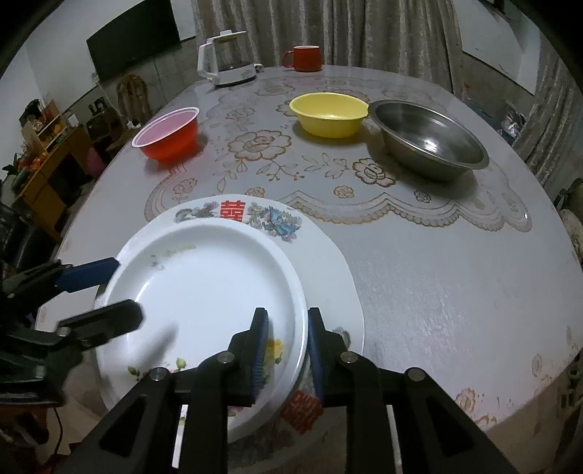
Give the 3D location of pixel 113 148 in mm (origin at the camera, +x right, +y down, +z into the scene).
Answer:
(-1760, -1082, 1574)

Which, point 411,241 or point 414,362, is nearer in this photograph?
point 414,362

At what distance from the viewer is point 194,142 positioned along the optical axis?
0.971 feet

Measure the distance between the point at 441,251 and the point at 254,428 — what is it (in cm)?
20.5

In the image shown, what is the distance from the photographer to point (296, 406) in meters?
0.097

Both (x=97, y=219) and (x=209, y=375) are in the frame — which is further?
(x=97, y=219)

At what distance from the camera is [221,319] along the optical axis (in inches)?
5.75

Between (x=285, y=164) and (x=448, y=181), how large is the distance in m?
0.208

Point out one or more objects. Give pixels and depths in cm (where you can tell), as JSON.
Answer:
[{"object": "red mug", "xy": [304, 58]}, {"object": "steel bowl", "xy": [430, 138], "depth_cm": 25.2}, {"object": "yellow bowl", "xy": [330, 114]}, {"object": "white kettle", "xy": [226, 60]}, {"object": "white plate", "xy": [204, 292], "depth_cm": 15.6}, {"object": "bench", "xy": [456, 277], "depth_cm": 15.9}]

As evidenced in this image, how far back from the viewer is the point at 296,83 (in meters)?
0.468

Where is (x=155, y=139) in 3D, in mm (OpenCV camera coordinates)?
(-215, -189, 285)

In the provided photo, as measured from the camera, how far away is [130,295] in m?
0.146

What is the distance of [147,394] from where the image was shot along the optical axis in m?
0.052

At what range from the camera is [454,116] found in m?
0.385

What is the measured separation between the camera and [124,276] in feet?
0.472

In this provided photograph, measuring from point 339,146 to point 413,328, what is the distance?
0.768 feet

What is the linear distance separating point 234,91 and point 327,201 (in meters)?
0.475

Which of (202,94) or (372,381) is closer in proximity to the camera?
(372,381)
